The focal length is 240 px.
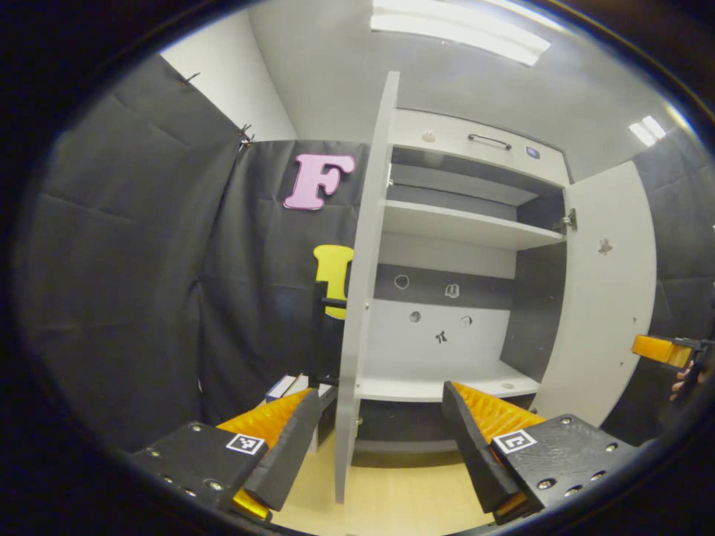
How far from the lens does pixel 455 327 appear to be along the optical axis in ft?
2.10

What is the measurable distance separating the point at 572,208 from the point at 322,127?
2.49 metres

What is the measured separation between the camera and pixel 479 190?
0.63 meters

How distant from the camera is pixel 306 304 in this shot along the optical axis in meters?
0.83

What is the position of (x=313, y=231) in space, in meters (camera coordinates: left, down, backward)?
(0.164, -0.153, -0.871)

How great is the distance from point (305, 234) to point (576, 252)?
0.86 meters

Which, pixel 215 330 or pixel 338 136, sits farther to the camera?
pixel 338 136

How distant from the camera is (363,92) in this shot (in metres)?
1.57

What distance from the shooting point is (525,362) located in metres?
0.49

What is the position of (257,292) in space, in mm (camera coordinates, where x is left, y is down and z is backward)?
(378, 104, -836)

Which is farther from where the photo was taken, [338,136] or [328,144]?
[338,136]

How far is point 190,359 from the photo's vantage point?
2.520ft

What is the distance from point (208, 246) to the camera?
857 mm

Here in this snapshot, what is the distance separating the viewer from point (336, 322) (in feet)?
2.78

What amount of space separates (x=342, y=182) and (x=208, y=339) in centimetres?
91.7

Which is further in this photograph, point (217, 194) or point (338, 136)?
point (338, 136)

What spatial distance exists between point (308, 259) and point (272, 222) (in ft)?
0.75

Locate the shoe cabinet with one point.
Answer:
[458,298]
